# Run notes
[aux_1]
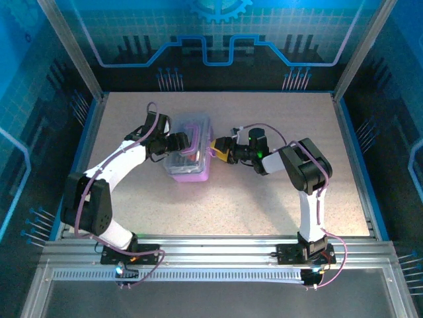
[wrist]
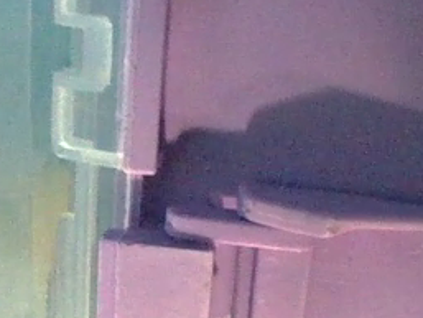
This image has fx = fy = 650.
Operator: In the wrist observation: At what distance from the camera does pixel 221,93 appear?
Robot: Approximately 3.4 inches.
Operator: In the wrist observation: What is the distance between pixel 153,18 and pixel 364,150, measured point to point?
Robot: Approximately 1.3 inches.
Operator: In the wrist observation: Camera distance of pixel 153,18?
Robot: Approximately 3.3 inches.
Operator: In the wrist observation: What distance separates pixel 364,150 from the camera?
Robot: Approximately 3.3 inches.
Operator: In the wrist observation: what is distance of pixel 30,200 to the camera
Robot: Approximately 3.9 inches.
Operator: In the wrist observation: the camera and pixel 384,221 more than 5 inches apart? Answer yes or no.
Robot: No.
